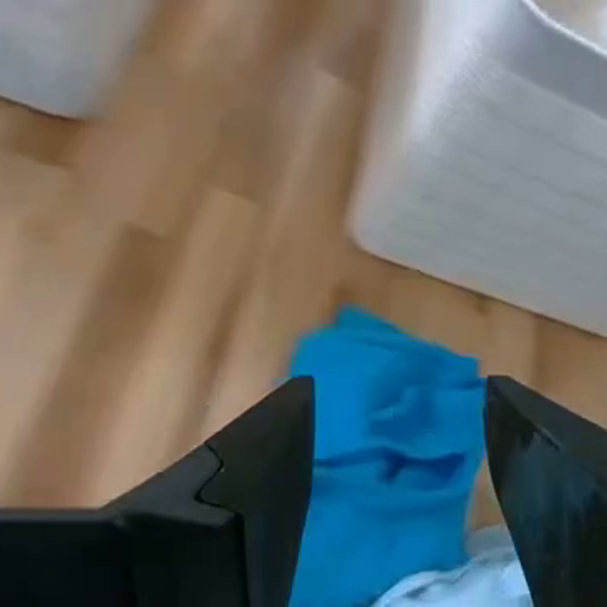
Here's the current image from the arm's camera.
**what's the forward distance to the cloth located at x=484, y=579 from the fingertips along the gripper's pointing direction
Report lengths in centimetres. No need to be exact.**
14cm

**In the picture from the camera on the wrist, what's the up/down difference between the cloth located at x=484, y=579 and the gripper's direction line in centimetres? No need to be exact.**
down by 19cm

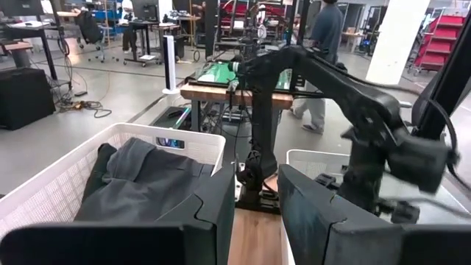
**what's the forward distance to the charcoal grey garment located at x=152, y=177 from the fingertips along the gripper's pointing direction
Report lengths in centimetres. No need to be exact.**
34cm

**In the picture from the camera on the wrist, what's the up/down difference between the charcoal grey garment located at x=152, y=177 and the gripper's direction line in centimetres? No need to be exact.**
down by 20cm

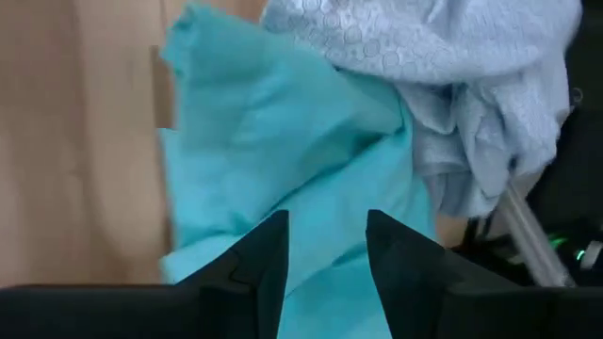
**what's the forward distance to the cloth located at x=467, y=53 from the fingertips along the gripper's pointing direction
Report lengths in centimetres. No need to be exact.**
7cm

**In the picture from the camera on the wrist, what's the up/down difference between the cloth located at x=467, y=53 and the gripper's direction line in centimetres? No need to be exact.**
up by 6cm

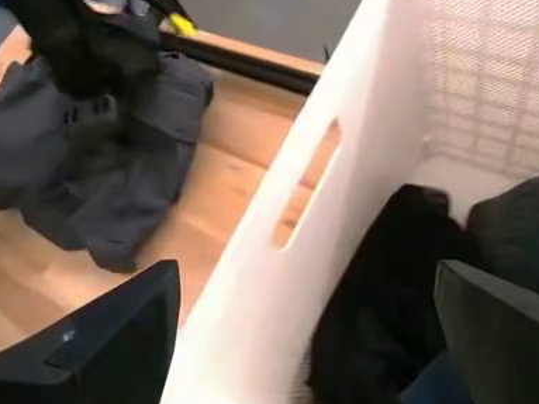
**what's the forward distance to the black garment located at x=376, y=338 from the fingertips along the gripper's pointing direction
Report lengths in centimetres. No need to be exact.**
16cm

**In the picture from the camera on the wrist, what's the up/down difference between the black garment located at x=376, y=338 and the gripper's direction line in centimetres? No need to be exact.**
down by 14cm

